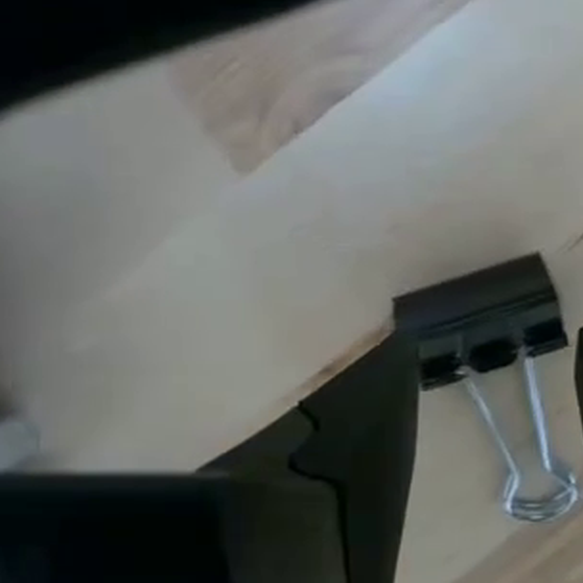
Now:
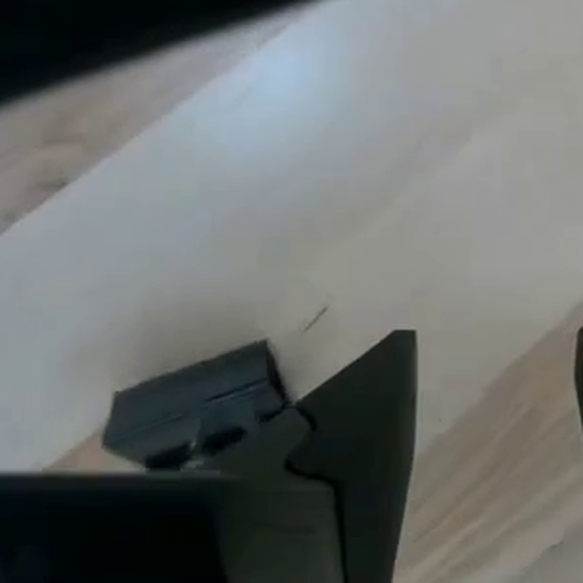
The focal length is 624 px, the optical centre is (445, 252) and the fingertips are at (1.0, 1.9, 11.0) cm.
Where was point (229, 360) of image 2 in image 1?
[500, 273]
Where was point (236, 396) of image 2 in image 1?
[505, 309]
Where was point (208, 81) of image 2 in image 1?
out of view
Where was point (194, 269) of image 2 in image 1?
[467, 180]
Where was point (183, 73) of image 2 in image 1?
out of view
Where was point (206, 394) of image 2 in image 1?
[479, 304]
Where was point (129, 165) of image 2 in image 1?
[406, 75]
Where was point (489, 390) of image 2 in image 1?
out of view
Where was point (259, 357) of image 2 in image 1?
[531, 270]
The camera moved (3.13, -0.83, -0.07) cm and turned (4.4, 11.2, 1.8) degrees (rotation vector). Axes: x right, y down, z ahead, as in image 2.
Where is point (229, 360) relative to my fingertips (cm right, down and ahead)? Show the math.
Match in image 1: (500, 273)
Lens distortion: small
Without the rotation = (500, 273) rotated by (-4.4, -11.2, -1.8) degrees = (379, 322)
Parallax in x = 379 - 229 = 150 px
Pixels from centre = 379 - 445 = -66 px
Depth = (focal length * move right - pixels from centre * move ahead) / parallax = (624 * 3.13 - (-66) * (-0.07)) / 150 = (1953.12 - 4.62) / 150 = 1948.5 / 150 = 13.0 cm
Right of the camera = (x - centre x) * depth / focal length = (229 - 445) * 13.0 / 624 = -4.5 cm
Down from the camera = (y - centre y) * depth / focal length = (360 - 252) * 13.0 / 624 = 2.2 cm
Offset = (right, down, depth) - fingertips = (-4.5, 2.2, 13.0) - (1.0, 1.9, 11.0) = (-5.5, 0.3, 2.0) cm
Would the fingertips close on that exact spot? no
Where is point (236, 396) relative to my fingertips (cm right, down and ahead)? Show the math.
Match in image 1: (505, 309)
Lens distortion: small
Without the rotation = (505, 309) rotated by (-4.4, -11.2, -1.8) degrees = (385, 358)
Parallax in x = 385 - 236 = 149 px
Pixels from centre = 385 - 445 = -60 px
Depth = (focal length * move right - pixels from centre * move ahead) / parallax = (624 * 3.13 - (-60) * (-0.07)) / 149 = (1953.12 - 4.2) / 149 = 1948.92 / 149 = 13.1 cm
Right of the camera = (x - centre x) * depth / focal length = (236 - 445) * 13.1 / 624 = -4.4 cm
Down from the camera = (y - centre y) * depth / focal length = (396 - 252) * 13.1 / 624 = 3.0 cm
Offset = (right, down, depth) - fingertips = (-4.4, 3.0, 13.1) - (1.0, 1.9, 11.0) = (-5.4, 1.1, 2.1) cm
Would the fingertips close on that exact spot? no
